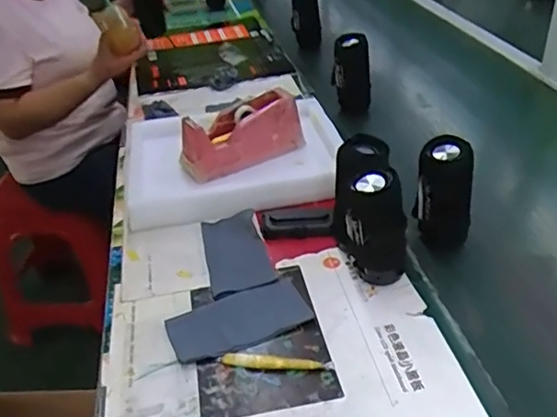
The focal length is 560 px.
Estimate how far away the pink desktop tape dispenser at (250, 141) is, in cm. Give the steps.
Opposite edges: (180, 155), (299, 118)
True size ≈ 20.6 cm
Apparent size = √((299 − 180)² + (155 − 118)²) = 125 px
Distance from the camera = focal length × true size / apparent size = 560 × 20.6 / 125 = 92.3 cm
